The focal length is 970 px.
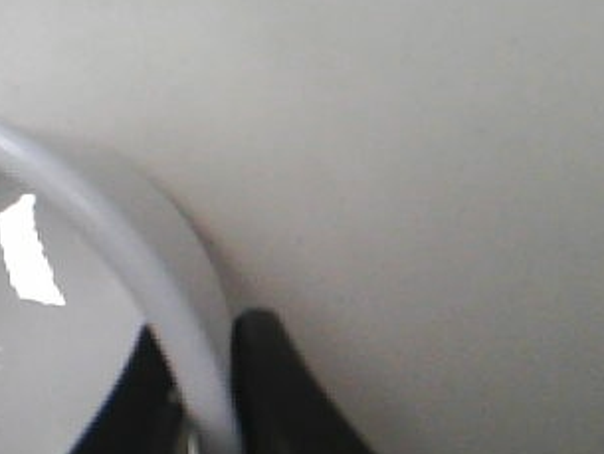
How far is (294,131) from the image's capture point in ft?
0.636

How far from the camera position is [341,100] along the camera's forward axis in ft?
0.640

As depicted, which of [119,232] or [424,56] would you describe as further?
[424,56]

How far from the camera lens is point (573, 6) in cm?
20.0

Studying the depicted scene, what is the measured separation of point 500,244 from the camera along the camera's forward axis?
0.651 ft

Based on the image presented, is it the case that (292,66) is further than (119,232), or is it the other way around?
(292,66)

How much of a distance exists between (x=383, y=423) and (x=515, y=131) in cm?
6.3

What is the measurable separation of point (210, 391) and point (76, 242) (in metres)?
0.085

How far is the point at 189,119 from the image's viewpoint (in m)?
0.192

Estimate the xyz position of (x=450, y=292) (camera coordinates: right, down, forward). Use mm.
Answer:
(29, 12, 197)

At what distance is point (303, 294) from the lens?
194mm

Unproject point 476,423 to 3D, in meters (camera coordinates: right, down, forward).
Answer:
(0.033, 0.037, 0.198)

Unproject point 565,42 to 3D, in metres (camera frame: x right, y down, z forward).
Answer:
(0.053, -0.037, 0.200)

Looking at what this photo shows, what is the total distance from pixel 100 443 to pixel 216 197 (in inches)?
4.27

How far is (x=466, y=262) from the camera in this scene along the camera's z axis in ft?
0.649

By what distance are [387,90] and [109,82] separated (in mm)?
55

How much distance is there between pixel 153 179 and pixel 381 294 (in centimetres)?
5.0

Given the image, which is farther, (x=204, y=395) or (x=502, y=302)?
(x=502, y=302)

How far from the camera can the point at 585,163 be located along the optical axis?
200 millimetres

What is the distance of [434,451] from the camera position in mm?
197

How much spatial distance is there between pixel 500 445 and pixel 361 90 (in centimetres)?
7.3
